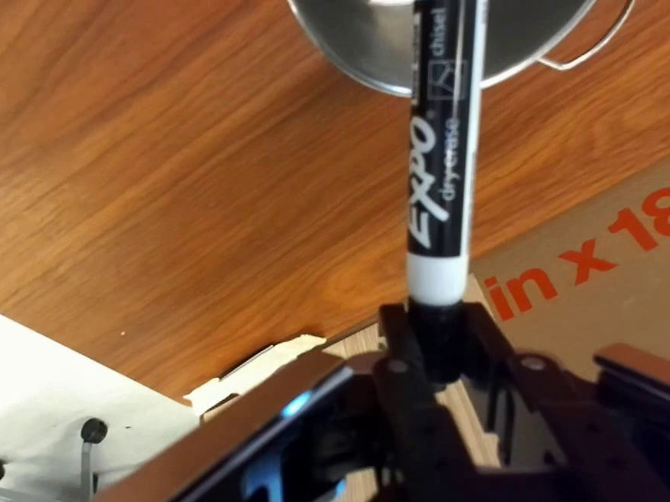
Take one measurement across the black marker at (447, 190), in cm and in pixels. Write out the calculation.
True size ≈ 1.6 cm
Edge pixels: (409, 188), (473, 192)
Apparent size = √((473 - 409)² + (192 - 188)²) = 64 px
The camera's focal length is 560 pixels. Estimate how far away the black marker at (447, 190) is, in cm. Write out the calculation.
Distance from the camera = focal length × true size / apparent size = 560 × 1.6 / 64 = 14.0 cm
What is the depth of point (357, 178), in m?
0.272
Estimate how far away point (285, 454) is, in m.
0.100
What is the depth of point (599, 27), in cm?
23.3
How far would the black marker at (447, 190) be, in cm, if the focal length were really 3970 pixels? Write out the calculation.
Distance from the camera = focal length × true size / apparent size = 3970 × 1.6 / 64 = 99.2 cm
